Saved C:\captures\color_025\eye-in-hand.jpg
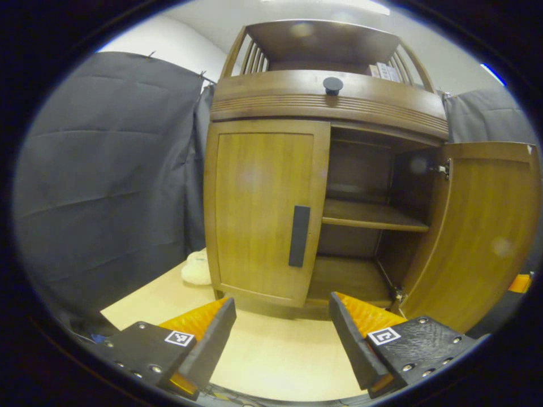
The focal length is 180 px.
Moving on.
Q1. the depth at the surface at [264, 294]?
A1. about 39.2 centimeters

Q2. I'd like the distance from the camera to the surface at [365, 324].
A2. about 7.8 centimeters

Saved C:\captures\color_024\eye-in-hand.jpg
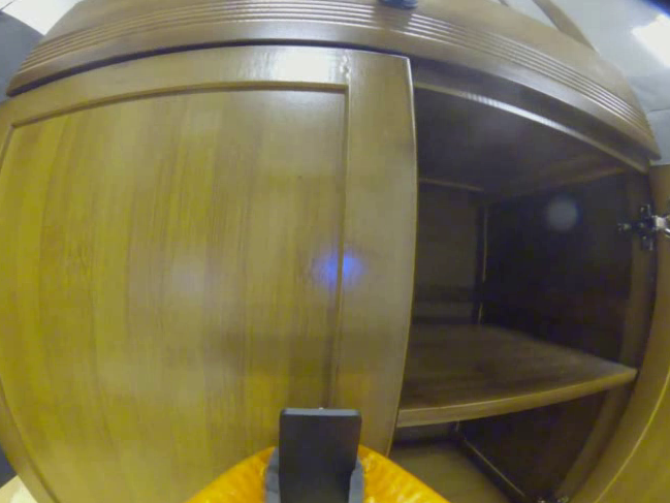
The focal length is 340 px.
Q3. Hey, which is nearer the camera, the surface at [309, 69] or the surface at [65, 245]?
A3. the surface at [65, 245]

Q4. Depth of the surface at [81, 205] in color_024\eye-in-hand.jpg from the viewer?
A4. about 11.6 centimeters

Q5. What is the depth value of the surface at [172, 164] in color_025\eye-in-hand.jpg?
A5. about 85.7 centimeters

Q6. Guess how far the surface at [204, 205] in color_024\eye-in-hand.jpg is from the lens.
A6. about 11.9 centimeters

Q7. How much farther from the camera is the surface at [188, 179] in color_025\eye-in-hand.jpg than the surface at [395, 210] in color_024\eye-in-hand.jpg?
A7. 80.5 centimeters

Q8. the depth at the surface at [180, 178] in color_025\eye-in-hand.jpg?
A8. about 90.0 centimeters

